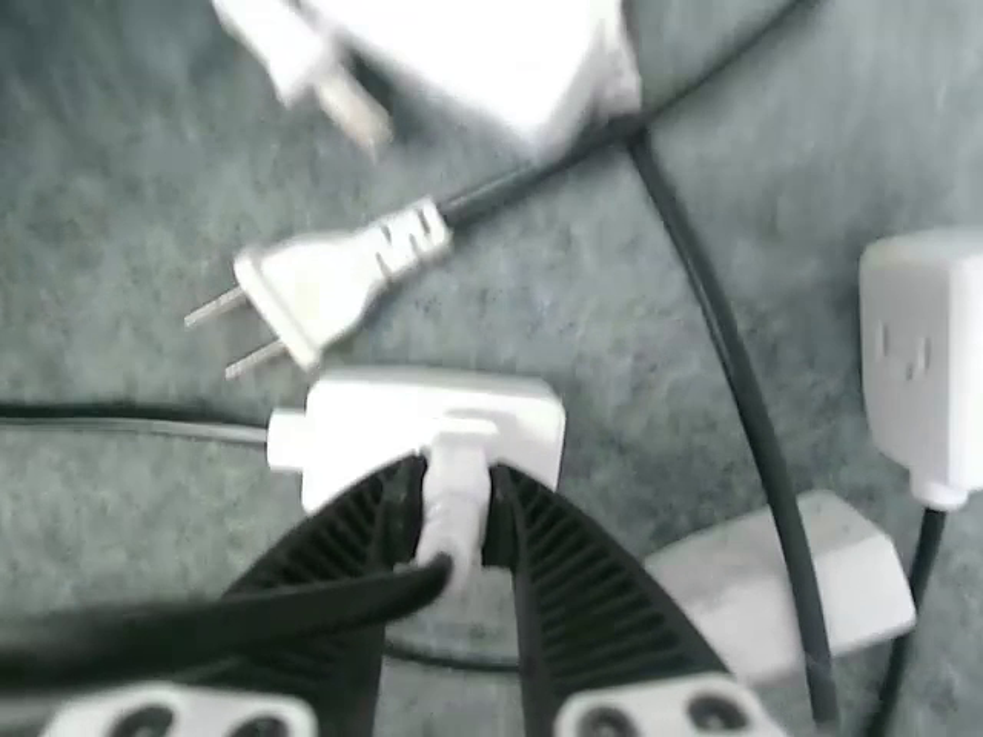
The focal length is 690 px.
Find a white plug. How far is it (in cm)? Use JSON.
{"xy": [919, 277], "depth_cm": 13.2}
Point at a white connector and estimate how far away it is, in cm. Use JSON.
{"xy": [312, 284], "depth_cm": 13.4}
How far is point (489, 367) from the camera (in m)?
0.149
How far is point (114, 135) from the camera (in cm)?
13.4
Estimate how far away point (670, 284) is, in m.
0.148
